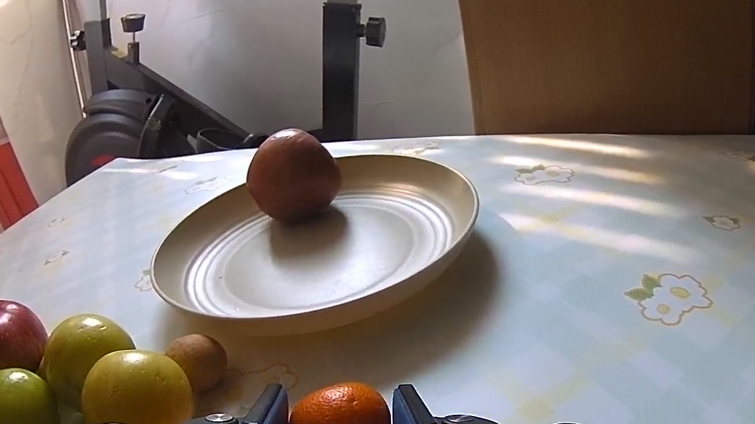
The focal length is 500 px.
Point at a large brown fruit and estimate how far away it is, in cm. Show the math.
Pixel: (291, 177)
Edges: (260, 146), (323, 209)
Size in the image = √((323 − 260)² + (209 − 146)²) = 89 px
Actual size ≈ 6.0 cm
Depth = focal length × actual size / size in the image = 500 × 6.0 / 89 = 33.7 cm
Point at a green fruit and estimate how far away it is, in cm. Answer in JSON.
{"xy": [16, 423], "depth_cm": 17.3}
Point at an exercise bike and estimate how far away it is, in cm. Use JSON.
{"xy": [137, 115], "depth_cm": 97.0}
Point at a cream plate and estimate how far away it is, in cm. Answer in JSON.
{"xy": [401, 216], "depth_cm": 30.8}
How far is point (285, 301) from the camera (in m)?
0.260
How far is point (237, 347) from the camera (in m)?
0.241
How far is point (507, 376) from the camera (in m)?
0.188
